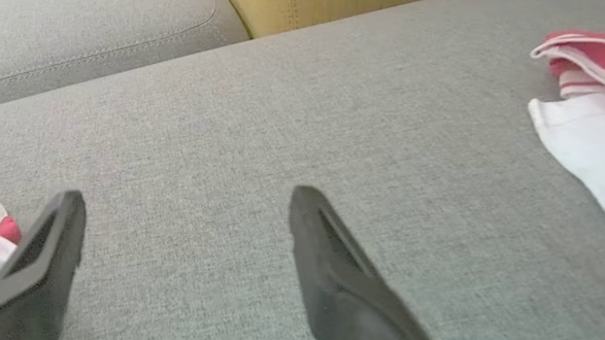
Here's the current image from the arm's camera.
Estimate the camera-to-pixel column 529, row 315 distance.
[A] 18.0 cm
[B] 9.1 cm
[A]
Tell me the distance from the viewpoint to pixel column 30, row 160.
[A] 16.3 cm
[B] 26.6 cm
[B]
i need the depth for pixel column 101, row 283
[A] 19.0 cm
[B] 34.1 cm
[A]
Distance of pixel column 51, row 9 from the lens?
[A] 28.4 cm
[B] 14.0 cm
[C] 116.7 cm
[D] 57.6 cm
[D]
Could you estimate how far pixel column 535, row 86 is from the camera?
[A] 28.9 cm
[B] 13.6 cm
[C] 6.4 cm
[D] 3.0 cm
[A]
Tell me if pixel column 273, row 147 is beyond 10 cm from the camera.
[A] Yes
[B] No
[A]
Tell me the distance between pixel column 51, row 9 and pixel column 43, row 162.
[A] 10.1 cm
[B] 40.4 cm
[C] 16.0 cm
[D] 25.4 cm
[B]
